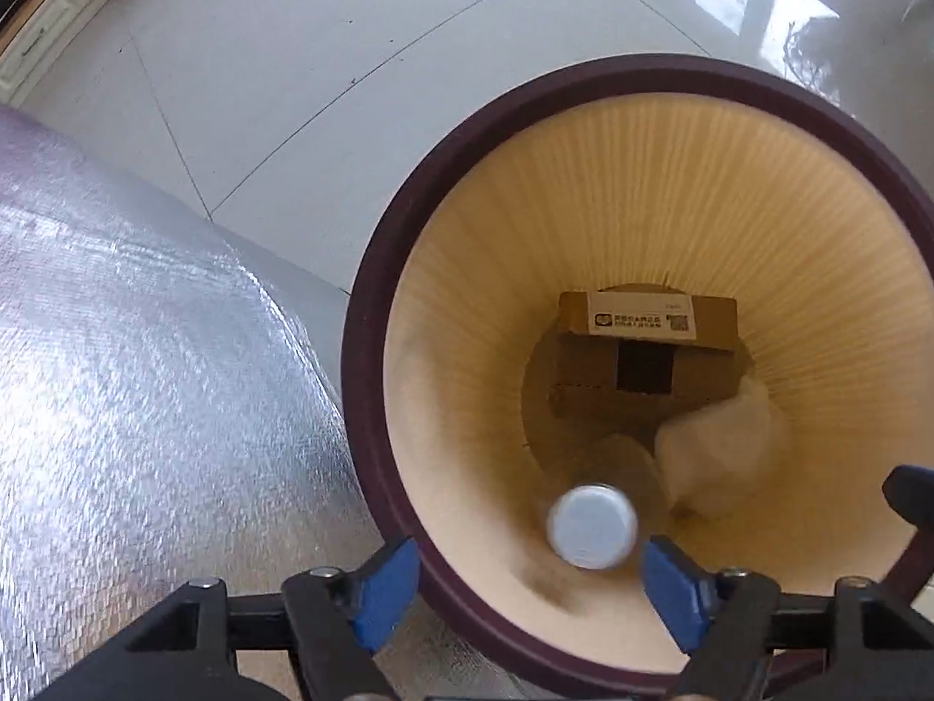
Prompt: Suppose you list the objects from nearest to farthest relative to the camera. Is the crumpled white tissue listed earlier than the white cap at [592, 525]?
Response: no

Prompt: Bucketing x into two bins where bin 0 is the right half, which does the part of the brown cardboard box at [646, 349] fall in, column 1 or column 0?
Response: column 0

